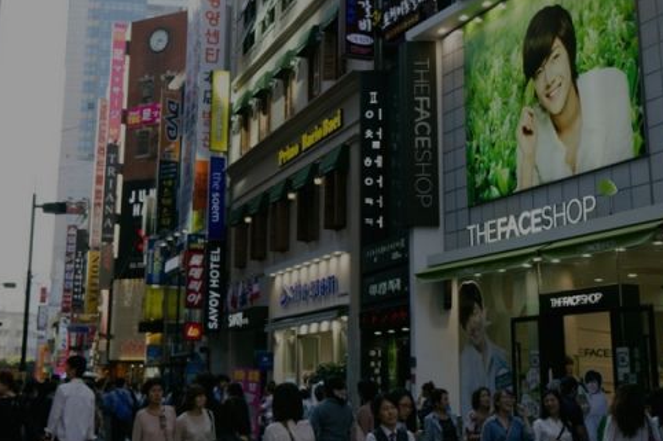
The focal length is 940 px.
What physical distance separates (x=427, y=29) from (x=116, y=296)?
52782mm

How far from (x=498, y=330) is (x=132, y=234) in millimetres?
57816

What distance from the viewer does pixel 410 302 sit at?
20.8 m

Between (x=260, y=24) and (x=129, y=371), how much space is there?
140ft

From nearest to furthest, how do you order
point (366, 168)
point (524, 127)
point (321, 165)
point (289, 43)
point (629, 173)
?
point (629, 173), point (524, 127), point (366, 168), point (321, 165), point (289, 43)

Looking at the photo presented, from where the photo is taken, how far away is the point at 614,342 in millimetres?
15250

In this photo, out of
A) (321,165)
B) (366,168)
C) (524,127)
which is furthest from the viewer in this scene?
(321,165)

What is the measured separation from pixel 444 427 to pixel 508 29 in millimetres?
10294

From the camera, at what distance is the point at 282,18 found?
3197 centimetres

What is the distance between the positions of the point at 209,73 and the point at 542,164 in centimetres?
2274

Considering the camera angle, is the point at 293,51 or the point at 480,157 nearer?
the point at 480,157

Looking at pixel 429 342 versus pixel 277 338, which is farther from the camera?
pixel 277 338

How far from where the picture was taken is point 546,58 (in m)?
17.0

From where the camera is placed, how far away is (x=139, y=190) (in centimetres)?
7487

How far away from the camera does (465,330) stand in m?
20.0

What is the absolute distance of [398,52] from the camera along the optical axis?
73.4 feet

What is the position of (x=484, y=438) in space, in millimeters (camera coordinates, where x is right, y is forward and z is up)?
(1668, 10275, -2376)

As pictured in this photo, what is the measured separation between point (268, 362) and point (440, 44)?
1357 centimetres

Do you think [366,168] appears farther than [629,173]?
Yes

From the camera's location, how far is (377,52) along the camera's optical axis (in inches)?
909

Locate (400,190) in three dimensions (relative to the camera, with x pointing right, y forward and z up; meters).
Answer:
(1.54, 20.80, 0.67)

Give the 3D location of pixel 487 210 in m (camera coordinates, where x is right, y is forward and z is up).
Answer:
(3.15, 18.88, 0.20)

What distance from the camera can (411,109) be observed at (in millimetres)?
20748
